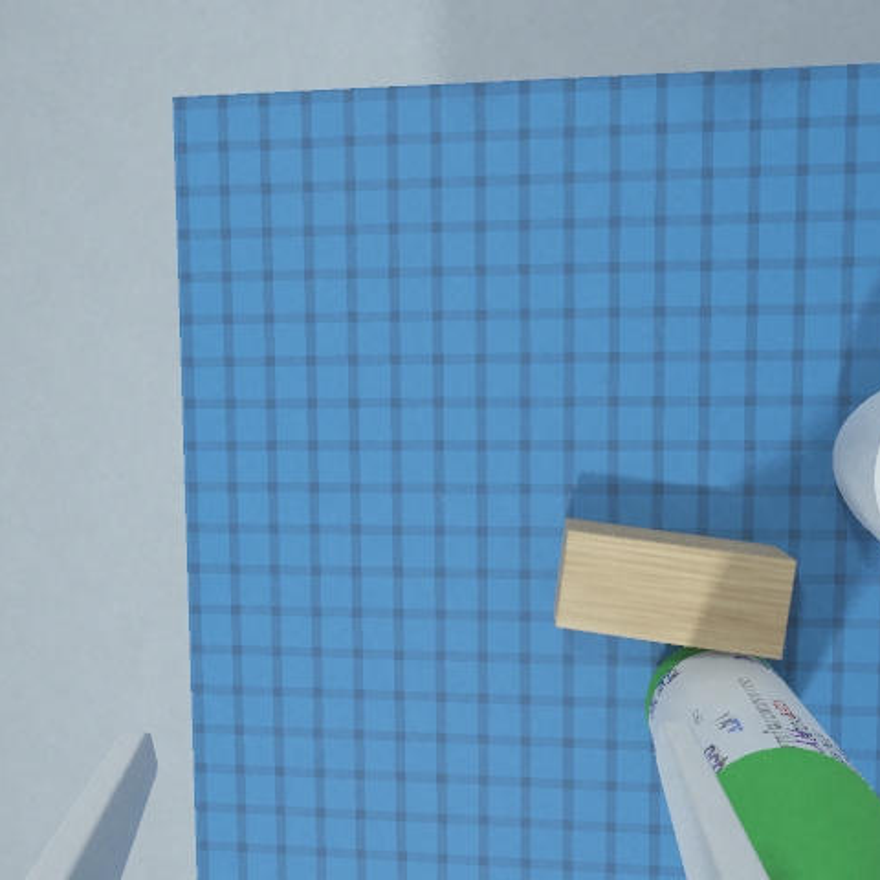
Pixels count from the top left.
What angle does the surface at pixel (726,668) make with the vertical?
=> approximately 0 deg
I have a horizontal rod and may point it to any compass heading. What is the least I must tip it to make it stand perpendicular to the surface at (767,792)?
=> approximately 28 deg
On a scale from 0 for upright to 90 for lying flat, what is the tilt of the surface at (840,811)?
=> approximately 28 deg
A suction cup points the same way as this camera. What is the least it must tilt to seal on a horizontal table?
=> approximately 8 deg
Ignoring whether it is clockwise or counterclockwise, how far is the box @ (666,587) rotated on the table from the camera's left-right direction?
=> approximately 7 deg
